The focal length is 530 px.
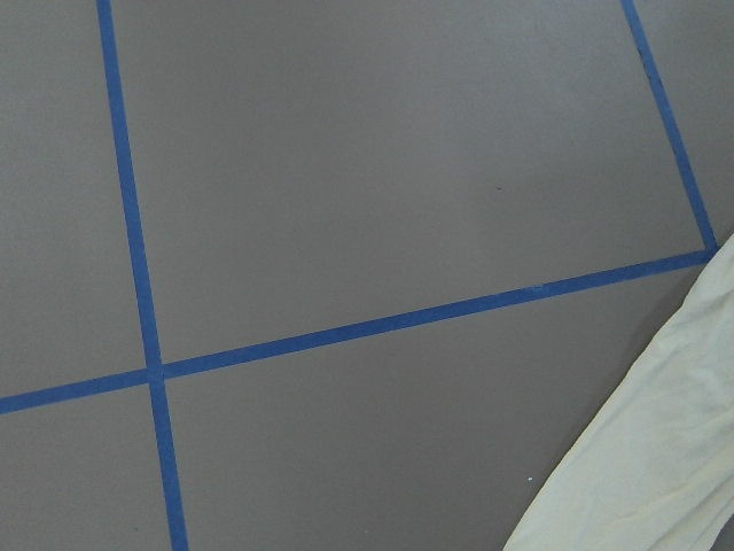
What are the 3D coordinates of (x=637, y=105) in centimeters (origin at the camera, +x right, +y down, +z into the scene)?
(20.5, -13.2, 40.5)

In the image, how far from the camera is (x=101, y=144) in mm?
377

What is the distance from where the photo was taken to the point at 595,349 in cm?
36.7

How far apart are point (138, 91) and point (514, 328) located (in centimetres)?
31.7

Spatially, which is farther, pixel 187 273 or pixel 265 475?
pixel 187 273

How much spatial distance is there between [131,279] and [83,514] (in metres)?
0.150

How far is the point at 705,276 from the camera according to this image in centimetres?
37.4

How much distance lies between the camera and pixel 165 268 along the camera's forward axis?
0.363 m

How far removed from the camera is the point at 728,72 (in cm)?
41.5

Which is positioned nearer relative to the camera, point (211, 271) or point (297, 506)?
point (297, 506)

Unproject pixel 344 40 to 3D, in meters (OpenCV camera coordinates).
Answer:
(-0.017, -0.179, 0.402)

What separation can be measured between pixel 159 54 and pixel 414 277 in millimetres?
249

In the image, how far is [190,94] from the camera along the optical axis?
388 millimetres

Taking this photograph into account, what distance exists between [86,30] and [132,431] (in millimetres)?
292

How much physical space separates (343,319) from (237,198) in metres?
0.113

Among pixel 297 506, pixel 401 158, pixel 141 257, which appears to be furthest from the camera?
pixel 401 158

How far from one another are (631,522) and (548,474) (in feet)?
0.192

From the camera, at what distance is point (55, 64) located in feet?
1.270

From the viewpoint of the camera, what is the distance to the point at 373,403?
353mm

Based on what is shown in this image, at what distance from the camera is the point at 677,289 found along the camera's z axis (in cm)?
37.8

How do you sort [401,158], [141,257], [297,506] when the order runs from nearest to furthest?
1. [297,506]
2. [141,257]
3. [401,158]

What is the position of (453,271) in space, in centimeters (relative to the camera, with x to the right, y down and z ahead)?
(6.0, -0.5, 37.2)

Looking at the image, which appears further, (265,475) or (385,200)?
(385,200)
